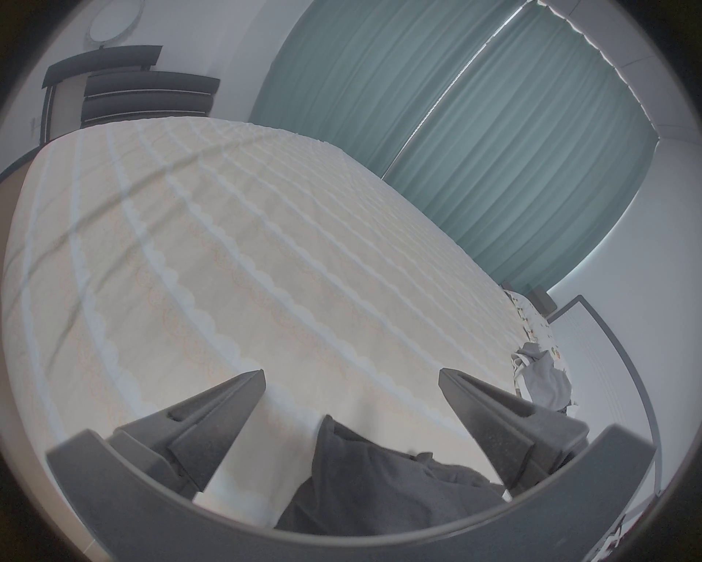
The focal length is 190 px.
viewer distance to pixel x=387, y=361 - 8 inches
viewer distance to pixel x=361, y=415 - 6 inches
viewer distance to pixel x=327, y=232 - 13 inches
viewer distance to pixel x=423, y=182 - 51 inches
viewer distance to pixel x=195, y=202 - 8 inches
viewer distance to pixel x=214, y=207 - 8 inches
